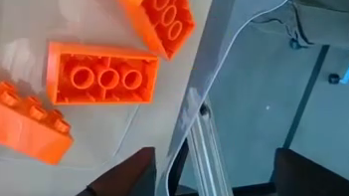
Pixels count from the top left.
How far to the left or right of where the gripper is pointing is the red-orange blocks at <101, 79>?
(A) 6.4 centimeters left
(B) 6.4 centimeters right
A
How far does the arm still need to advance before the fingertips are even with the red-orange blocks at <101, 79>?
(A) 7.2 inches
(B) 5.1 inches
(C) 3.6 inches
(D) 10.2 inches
C
